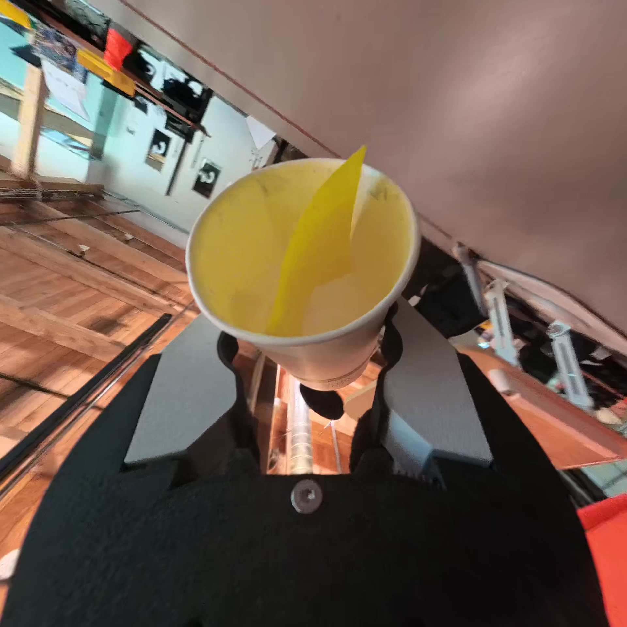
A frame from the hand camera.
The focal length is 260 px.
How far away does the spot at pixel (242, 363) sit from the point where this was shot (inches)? approximately 178 in
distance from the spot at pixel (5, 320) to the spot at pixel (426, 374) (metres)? approximately 4.28 m
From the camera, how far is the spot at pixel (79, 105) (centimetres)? approximately 226 cm
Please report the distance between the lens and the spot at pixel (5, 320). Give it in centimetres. approximately 280 cm
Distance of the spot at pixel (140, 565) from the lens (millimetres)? approximately 41 mm
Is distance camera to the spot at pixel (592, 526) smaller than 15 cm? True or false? false
